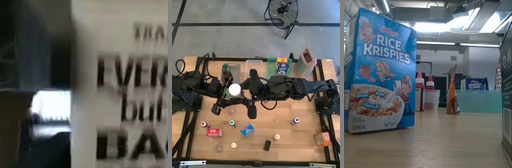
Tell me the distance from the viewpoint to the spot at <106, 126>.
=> approximately 6.5 cm
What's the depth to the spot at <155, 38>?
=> approximately 6.1 cm
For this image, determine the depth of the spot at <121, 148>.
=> approximately 6.7 cm
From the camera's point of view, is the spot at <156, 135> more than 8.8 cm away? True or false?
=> false
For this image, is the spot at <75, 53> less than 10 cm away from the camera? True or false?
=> true
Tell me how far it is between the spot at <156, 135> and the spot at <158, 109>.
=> approximately 0.6 cm
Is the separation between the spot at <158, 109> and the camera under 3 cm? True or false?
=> false
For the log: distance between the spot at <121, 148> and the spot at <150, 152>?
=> approximately 0.6 cm
